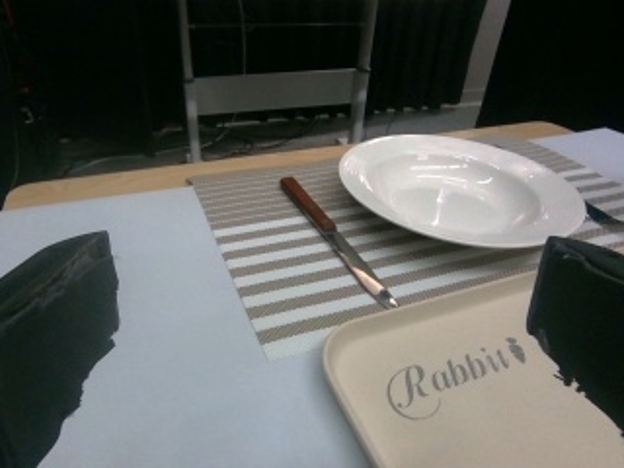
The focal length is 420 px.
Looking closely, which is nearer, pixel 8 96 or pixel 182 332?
pixel 182 332

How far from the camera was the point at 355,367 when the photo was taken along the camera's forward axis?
25.3cm

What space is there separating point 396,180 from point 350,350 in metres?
0.227

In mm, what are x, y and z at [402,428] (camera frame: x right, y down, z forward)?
(47, 101, 224)

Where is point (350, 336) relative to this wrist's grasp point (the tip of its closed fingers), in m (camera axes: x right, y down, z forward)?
(0.022, 0.056, 0.153)

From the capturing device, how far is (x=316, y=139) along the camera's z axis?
2187 mm

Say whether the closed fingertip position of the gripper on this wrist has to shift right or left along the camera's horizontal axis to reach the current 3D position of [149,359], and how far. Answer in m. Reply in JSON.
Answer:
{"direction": "left", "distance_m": 0.100}

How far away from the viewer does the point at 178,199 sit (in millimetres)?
407

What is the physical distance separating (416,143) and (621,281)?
0.425m

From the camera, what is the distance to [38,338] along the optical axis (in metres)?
0.064

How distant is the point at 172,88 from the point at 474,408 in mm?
2152

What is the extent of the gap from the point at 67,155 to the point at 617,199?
2.056 m

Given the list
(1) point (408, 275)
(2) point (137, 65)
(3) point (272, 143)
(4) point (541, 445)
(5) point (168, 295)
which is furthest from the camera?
(3) point (272, 143)

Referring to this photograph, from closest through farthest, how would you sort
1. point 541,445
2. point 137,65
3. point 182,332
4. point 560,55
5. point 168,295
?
1. point 541,445
2. point 182,332
3. point 168,295
4. point 560,55
5. point 137,65

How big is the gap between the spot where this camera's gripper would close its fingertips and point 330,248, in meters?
0.242

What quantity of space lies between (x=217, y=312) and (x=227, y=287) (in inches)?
1.03

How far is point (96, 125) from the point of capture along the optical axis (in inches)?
65.71

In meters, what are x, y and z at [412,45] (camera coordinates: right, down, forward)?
(0.550, -1.040, 2.375)

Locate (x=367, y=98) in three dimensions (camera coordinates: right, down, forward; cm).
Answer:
(31.5, -78.0, 246.4)

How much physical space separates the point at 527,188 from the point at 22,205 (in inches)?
19.86

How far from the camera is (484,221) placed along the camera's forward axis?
39.7 cm

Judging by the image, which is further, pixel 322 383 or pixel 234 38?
pixel 234 38

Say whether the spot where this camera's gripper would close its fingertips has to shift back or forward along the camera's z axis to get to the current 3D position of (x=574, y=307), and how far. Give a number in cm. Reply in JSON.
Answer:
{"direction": "back", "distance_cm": 3.7}

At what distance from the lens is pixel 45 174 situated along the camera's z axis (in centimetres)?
148.3

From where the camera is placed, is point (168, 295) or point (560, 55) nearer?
point (168, 295)

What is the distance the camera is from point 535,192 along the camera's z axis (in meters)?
0.409

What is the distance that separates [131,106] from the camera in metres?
1.560
